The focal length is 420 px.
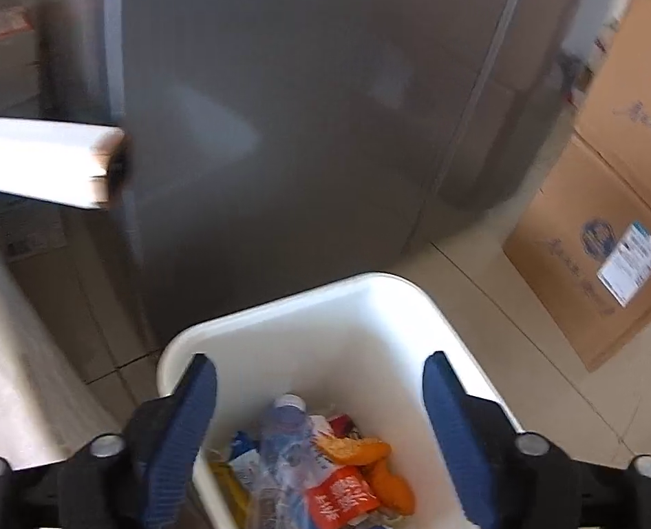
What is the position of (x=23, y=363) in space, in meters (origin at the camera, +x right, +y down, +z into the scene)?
(-0.178, 0.059, 0.200)

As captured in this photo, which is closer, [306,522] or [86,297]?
[306,522]

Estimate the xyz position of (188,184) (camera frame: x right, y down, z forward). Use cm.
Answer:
(-9.7, -5.7, 28.7)

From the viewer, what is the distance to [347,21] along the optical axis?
0.271 metres

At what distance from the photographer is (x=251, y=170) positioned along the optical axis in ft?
1.051

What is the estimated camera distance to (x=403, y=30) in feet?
1.024

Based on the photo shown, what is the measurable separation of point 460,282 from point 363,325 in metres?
0.419

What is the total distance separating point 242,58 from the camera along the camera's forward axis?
241 millimetres

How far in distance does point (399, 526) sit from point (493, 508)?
38.2cm

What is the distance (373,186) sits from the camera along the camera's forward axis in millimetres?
464

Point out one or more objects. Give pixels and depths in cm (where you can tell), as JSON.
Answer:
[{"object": "grey fridge", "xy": [329, 43], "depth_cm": 27.5}, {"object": "clear plastic bottle", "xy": [281, 463]}, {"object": "long handle", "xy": [5, 160], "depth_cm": 17.3}, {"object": "red wrapper", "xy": [343, 501], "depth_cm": 38.0}, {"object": "white trash bin", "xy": [384, 312], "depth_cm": 36.9}]

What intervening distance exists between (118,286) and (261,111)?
0.340 meters

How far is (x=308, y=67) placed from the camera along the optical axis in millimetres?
281

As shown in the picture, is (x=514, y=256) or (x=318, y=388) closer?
(x=318, y=388)

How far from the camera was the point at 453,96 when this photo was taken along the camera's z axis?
0.441 m

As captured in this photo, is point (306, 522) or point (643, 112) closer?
point (306, 522)

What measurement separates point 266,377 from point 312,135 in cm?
22.0

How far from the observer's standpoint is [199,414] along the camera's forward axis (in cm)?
9.9
